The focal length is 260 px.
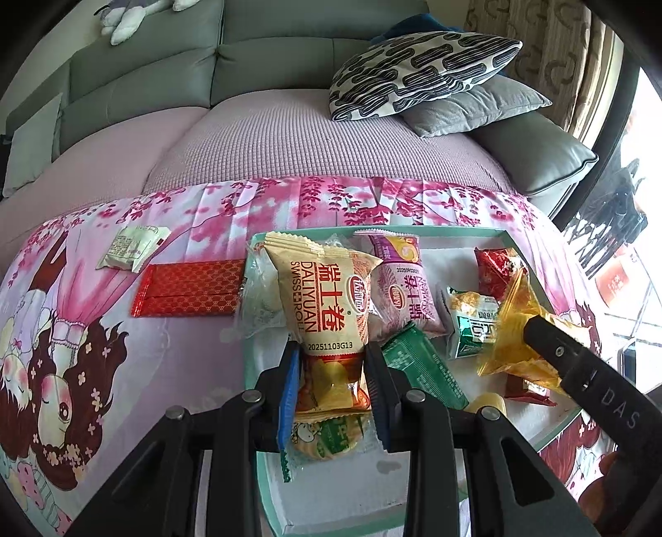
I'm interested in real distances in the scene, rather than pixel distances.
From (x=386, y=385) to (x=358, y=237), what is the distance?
15.0 cm

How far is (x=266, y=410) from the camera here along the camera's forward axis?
0.242ft

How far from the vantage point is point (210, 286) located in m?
0.198

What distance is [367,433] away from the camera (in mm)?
132

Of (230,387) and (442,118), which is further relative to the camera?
(442,118)

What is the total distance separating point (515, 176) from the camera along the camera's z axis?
16.05 inches

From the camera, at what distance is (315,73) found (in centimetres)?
59.3

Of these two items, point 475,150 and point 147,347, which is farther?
point 475,150

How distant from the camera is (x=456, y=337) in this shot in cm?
16.7

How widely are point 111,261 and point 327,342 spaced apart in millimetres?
254

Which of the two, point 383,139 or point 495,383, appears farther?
point 383,139

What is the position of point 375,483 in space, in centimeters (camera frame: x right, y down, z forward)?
(3.0, 13.4, 13.0)

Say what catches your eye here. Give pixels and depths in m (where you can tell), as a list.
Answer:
- tray (331,525)
- beige Swiss roll pack (325,298): 0.118 m

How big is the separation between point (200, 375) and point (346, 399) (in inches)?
4.67

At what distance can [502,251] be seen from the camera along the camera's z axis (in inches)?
7.78

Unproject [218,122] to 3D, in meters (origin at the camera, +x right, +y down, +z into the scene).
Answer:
(-0.239, -0.347, 0.424)

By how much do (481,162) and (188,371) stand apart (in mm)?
583

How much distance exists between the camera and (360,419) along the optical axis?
0.135m
